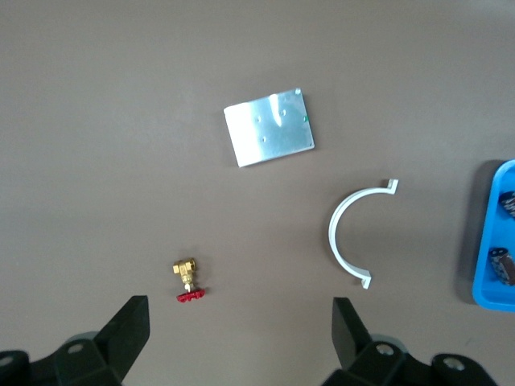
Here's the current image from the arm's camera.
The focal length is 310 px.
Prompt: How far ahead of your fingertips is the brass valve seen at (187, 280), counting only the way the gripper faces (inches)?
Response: 15.7 in.

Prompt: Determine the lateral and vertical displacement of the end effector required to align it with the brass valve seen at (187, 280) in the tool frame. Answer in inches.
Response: 4.9 in to the left, 5.0 in down.

